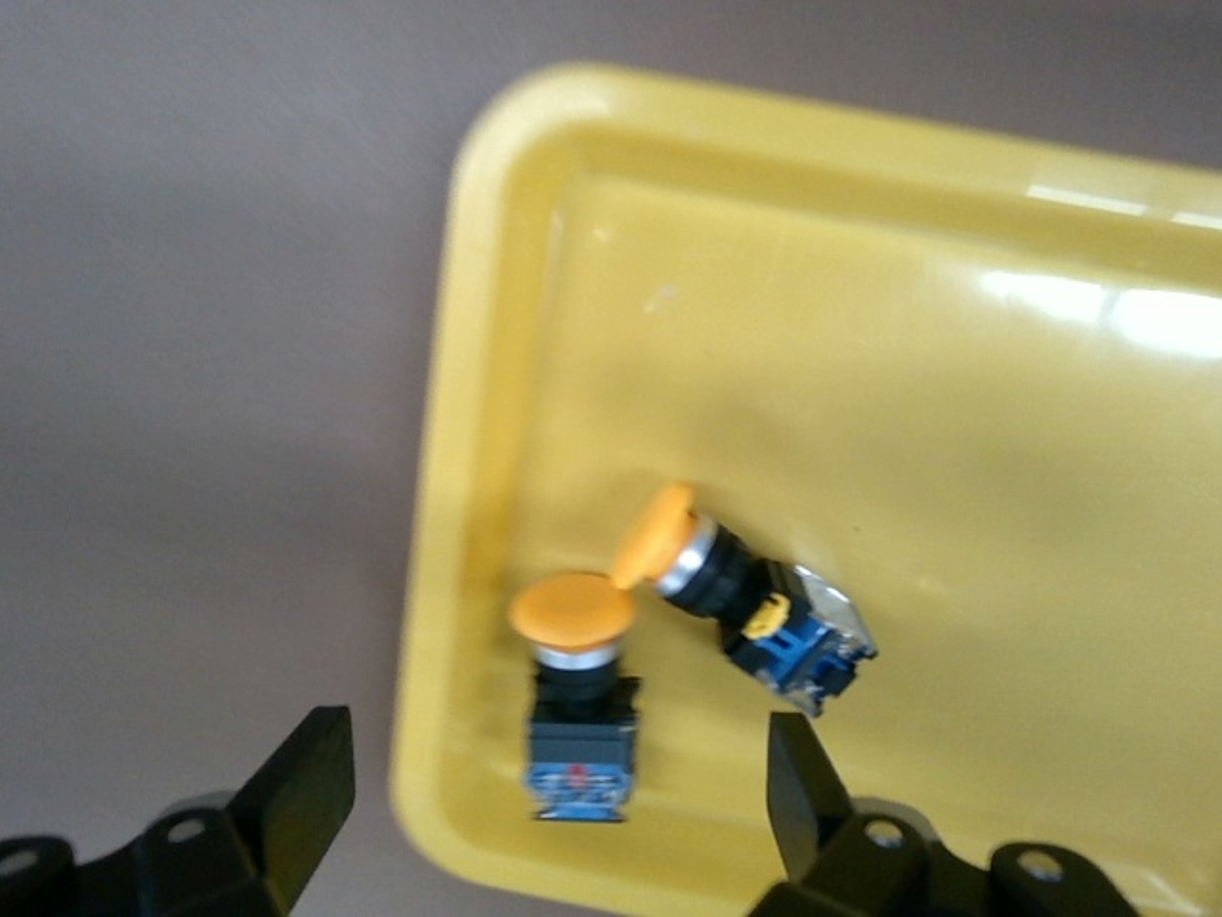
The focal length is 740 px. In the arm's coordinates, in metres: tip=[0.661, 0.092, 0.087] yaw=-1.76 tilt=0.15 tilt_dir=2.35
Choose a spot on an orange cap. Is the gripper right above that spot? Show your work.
Orange cap: at (663, 530)
Where the gripper would land: (599, 593)
Error right in the picture ≈ 0.021 m
Error up in the picture ≈ 0.024 m
Picture right, in the arm's axes = (cos(yaw), sin(yaw)) = (cos(-1.76), sin(-1.76)) = (-0.188, -0.982)
Picture up, in the arm's axes = (-sin(yaw), cos(yaw)) = (0.982, -0.188)
Move = error right × picture right + error up × picture up = 0.021 × (-0.188, -0.982) + 0.024 × (0.982, -0.188) = (0.020, -0.025) m
New position = tip + move = (0.661, 0.092) + (0.020, -0.025) = (0.681, 0.067) m
Length of the move = √(0.020² + (-0.025)²) = 0.032 m
Lined up (within 0.02 m)? 0.032 ≥ 0.02, so no
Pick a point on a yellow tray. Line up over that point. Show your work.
Yellow tray: at (919, 352)
Where the gripper would land: (599, 593)
Error right in the picture ≈ 0.099 m
Error up in the picture ≈ 0.074 m
Picture right, in the arm's axes = (cos(yaw), sin(yaw)) = (cos(-1.76), sin(-1.76)) = (-0.188, -0.982)
Picture up, in the arm's axes = (-sin(yaw), cos(yaw)) = (0.982, -0.188)
Move = error right × picture right + error up × picture up = 0.099 × (-0.188, -0.982) + 0.074 × (0.982, -0.188) = (0.054, -0.111) m
New position = tip + move = (0.661, 0.092) + (0.054, -0.111) = (0.715, -0.019) m
Length of the move = √(0.054² + (-0.111)²) = 0.123 m
Lined up before moving (within 0.02 m)? 0.123 ≥ 0.02, so no
